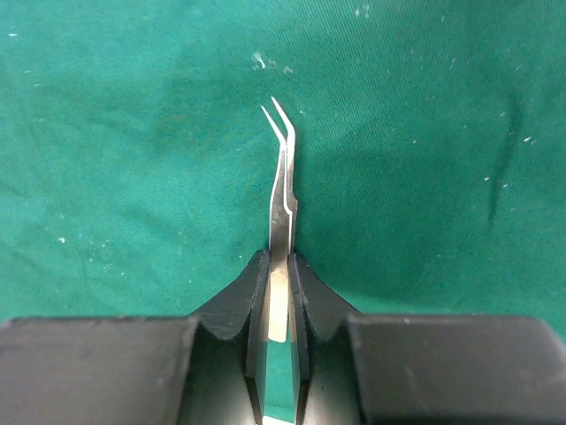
For this image, is the camera closer to the spot at pixel x=197, y=52 or not, when compared with the spot at pixel x=179, y=287? Format: JSON
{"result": true}

Estimate the camera's range to the spot at pixel x=531, y=232. I need it in inches. Format: JSON
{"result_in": 4.7}

Q: distance between the spot at pixel x=242, y=136 and the spot at pixel x=531, y=232, in inches? Format: JSON
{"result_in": 4.2}

